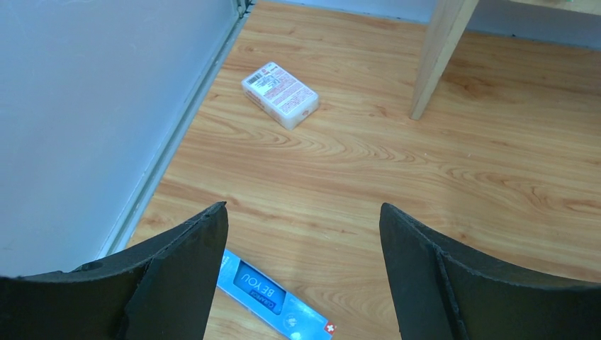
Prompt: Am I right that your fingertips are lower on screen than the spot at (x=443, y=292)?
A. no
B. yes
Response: A

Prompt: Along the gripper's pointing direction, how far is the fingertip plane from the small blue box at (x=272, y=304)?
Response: 1.5 centimetres

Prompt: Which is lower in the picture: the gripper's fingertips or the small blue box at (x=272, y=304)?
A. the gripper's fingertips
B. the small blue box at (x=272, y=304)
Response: B

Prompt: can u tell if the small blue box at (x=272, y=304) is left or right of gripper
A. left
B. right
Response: A

